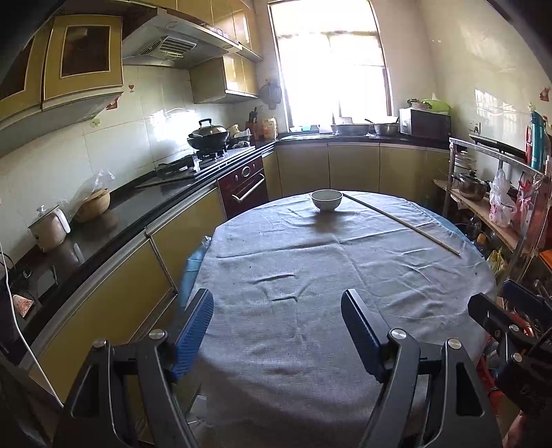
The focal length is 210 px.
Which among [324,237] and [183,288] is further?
[324,237]

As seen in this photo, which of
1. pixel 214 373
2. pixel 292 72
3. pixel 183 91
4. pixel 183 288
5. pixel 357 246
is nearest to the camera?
pixel 214 373

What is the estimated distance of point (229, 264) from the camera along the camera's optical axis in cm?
55.5

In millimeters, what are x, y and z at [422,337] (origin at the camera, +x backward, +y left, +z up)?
(-282, -262, -180)

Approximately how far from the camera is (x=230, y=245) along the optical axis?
25.15 inches

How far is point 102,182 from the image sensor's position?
638 mm

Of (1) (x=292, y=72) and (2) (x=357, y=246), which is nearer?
(2) (x=357, y=246)

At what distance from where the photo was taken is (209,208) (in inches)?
32.89

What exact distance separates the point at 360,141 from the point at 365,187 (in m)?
0.39

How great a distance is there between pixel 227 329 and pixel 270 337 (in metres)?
0.09

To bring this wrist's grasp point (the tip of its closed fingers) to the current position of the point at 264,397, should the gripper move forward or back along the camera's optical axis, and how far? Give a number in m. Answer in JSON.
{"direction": "forward", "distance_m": 0.120}

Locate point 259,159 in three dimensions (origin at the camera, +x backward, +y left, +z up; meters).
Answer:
(-1.335, 0.105, 0.514)

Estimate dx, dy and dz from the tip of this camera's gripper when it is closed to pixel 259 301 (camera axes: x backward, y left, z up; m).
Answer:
(-0.299, 0.034, -0.101)

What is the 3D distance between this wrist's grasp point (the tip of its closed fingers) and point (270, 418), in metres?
0.24

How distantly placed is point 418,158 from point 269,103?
156.7 cm

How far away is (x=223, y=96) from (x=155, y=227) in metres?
1.38

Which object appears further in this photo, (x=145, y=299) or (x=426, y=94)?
(x=426, y=94)

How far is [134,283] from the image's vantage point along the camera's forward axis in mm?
484

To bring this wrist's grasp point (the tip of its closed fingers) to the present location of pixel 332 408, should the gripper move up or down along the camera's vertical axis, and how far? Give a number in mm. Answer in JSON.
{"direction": "down", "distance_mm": 209}

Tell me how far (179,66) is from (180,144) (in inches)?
26.40

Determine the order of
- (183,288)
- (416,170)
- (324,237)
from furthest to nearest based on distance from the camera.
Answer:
(416,170) > (324,237) > (183,288)

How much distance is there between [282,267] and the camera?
1.708 feet

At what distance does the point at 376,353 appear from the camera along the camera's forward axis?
0.221 feet

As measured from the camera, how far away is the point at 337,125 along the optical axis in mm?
1565

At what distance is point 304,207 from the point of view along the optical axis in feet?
2.67

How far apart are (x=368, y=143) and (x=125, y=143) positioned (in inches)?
66.86

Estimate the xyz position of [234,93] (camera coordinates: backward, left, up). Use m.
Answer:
(-1.431, 0.344, 1.183)
